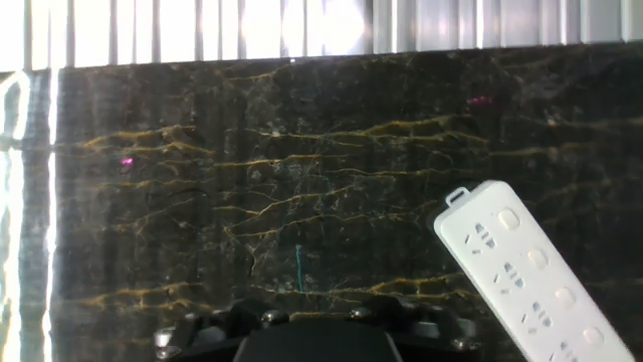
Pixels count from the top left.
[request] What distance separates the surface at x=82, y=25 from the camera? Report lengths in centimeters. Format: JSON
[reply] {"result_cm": 42.6}
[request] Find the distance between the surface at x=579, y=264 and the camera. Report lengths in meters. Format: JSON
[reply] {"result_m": 0.426}
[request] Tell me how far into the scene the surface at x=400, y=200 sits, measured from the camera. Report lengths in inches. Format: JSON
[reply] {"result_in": 16.8}
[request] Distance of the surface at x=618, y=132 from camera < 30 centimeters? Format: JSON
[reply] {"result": false}
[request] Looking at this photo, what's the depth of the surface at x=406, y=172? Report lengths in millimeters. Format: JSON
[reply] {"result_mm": 426}
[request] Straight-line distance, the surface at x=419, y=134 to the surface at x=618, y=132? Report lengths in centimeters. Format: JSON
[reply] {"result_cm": 18.6}
